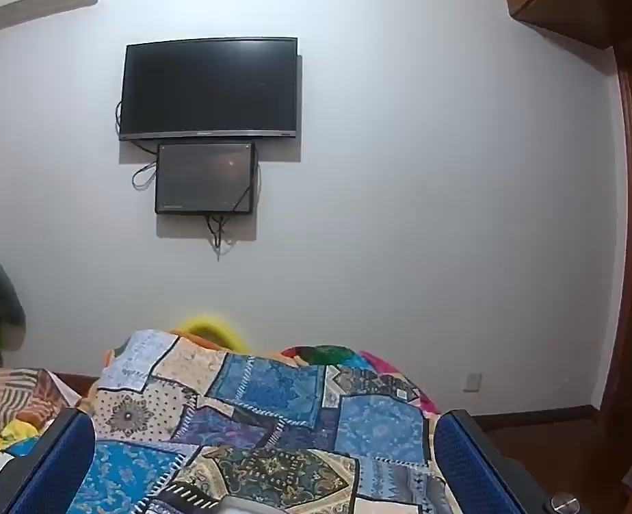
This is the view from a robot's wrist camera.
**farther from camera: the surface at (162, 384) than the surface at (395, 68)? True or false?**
False.

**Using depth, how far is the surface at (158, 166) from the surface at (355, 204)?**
2.6 feet.

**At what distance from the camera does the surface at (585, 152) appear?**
5.9 feet.

